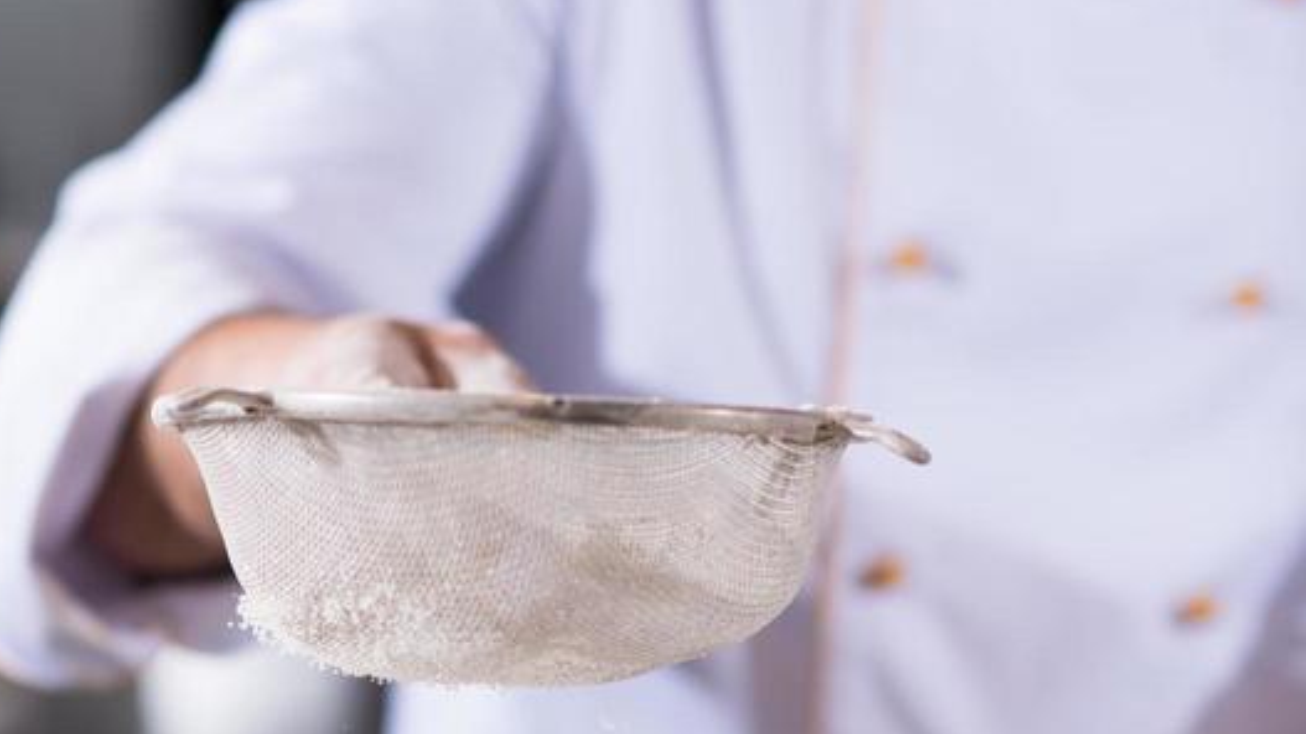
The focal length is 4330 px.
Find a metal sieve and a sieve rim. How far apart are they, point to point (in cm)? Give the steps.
Metal sieve: at (511, 529), depth ≈ 133.2 cm
Sieve rim: at (516, 410), depth ≈ 130.1 cm
Offset across the image ≈ 3.4 cm
Depth offset = 133.2 - 130.1 = 3.1 cm
Total distance = sqrt(offset across the image^2 + depth offset^2) = sqrt(3.4^2 + 3.1^2) = 4.6 cm
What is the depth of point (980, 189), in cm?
180.4
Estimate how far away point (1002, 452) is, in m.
1.78
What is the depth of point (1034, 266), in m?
1.78
